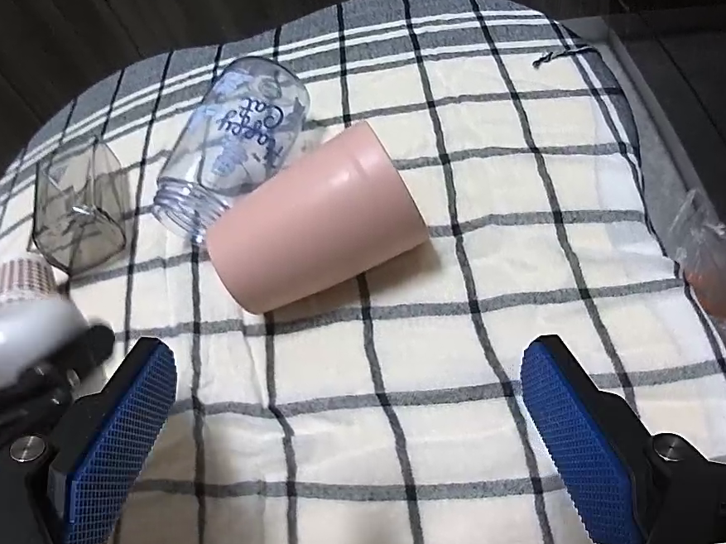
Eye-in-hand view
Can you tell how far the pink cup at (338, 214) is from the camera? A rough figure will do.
approximately 10 in
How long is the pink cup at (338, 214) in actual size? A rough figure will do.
approximately 4 in
